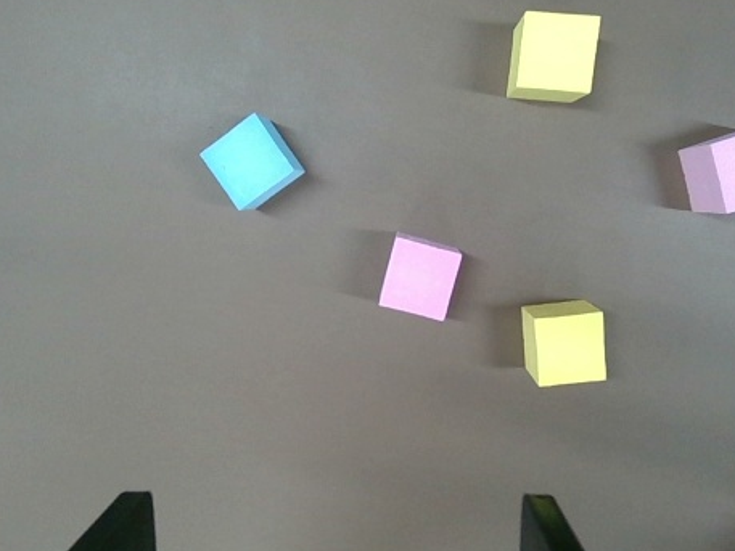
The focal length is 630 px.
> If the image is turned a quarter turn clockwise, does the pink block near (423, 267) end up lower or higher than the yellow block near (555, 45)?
Higher
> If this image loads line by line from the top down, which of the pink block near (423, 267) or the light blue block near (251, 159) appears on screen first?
The light blue block
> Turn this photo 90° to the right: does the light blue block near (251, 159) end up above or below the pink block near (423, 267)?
Above
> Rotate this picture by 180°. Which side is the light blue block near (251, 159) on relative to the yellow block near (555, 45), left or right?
Right
